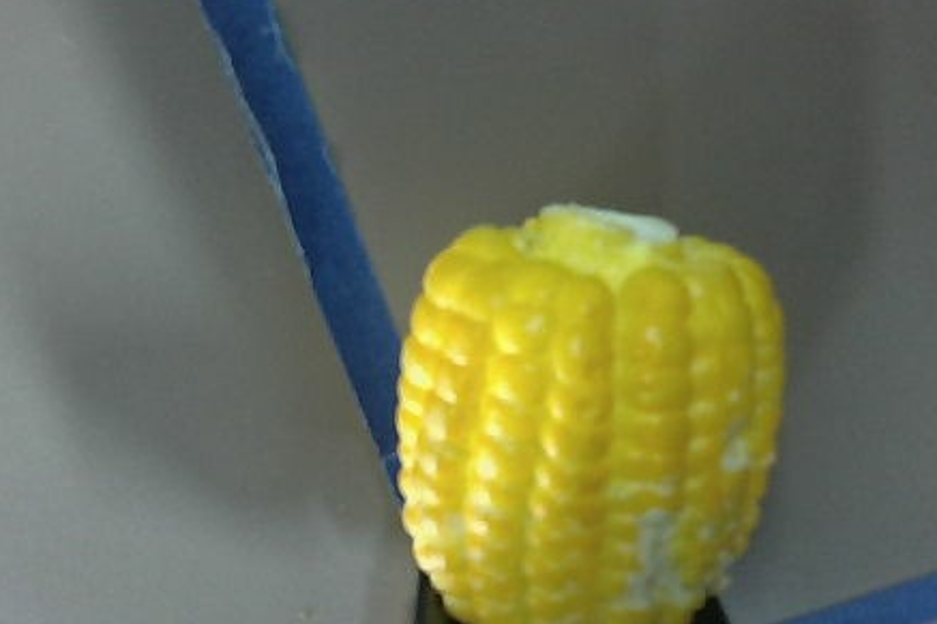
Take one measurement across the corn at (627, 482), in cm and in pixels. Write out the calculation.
Physical span ~ 4.9 cm
Endpoints: (402, 482), (766, 482)
Span in the image = 766 - 402 = 364 px
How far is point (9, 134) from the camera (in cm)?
15.6
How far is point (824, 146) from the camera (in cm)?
16.4
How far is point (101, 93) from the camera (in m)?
0.16
